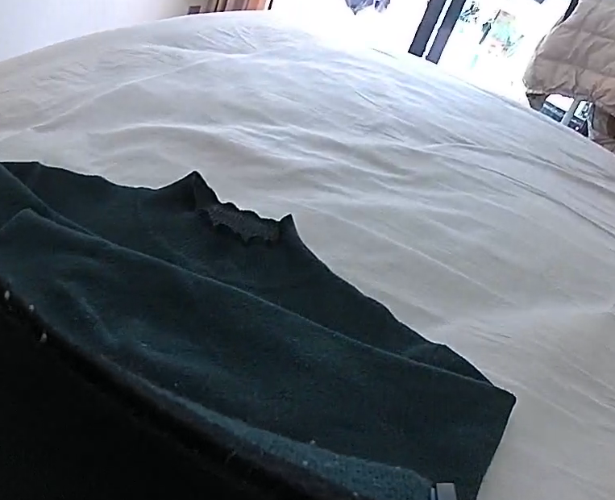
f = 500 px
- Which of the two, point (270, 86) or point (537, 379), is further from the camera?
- point (270, 86)
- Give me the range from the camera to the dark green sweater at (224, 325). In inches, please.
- 12.2 inches
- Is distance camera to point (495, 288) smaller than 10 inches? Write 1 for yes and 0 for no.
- 0
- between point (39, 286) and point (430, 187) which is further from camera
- point (430, 187)
